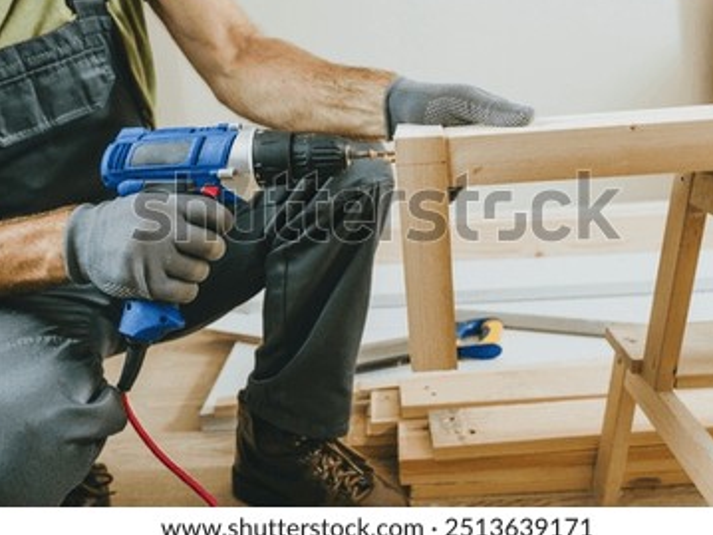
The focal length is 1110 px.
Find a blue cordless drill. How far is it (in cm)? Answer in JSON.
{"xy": [217, 179], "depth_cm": 122.3}
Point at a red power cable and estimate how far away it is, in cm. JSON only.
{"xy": [165, 456], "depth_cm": 152.6}
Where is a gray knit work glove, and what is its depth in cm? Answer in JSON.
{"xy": [145, 245], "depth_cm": 119.7}
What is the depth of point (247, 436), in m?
1.481
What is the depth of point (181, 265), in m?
1.221
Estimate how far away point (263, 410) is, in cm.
144.7
